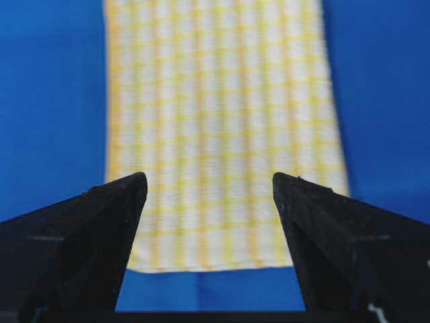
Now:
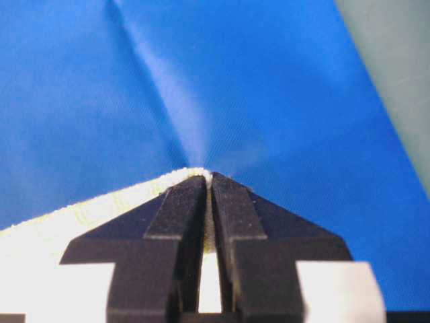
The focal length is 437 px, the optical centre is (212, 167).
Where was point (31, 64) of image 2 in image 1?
out of view
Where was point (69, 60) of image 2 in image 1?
out of view
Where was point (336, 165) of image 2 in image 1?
out of view
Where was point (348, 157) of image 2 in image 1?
out of view
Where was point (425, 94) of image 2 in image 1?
out of view
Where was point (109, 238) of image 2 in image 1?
on the gripper
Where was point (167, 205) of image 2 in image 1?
on the gripper
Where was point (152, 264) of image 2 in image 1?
on the gripper
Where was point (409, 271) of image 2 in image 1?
out of view
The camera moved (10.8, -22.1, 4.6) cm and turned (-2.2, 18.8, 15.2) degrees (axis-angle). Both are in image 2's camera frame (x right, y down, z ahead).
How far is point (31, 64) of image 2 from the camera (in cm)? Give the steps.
Match in image 1: out of view, so can't triangulate
Estimated depth ~ 26.6 cm
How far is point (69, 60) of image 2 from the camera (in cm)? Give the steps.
Match in image 1: out of view, so can't triangulate
Estimated depth ~ 26.9 cm
